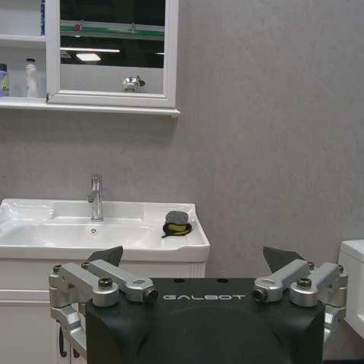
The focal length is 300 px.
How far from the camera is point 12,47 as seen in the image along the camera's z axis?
113.3 cm

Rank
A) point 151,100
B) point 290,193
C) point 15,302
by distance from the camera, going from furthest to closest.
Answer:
1. point 290,193
2. point 151,100
3. point 15,302

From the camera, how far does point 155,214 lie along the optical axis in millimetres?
1214

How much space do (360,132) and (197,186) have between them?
72.6 cm

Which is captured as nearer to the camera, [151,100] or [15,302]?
[15,302]

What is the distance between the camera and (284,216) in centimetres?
129.2

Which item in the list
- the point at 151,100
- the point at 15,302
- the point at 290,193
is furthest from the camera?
the point at 290,193

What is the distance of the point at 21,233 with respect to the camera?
1.030 meters

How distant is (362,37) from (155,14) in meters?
0.833

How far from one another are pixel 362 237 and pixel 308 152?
1.517 ft

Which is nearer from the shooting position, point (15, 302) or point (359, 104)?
point (15, 302)

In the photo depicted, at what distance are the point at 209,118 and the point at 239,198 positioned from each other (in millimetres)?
360

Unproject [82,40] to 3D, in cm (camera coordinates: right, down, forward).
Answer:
(-36.6, -52.4, 108.3)

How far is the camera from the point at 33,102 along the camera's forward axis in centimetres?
106.2

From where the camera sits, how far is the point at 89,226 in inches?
44.07

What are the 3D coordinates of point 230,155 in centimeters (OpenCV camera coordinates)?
(20.1, -11.3, 124.3)

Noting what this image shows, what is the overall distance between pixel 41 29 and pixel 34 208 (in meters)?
0.699

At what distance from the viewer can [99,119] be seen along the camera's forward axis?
1184 millimetres

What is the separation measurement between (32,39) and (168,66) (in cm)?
50.6

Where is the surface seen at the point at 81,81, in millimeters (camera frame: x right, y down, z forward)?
(-379, -380, 1106)

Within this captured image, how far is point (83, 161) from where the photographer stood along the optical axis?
120.3cm

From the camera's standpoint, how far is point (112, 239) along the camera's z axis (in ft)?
3.667
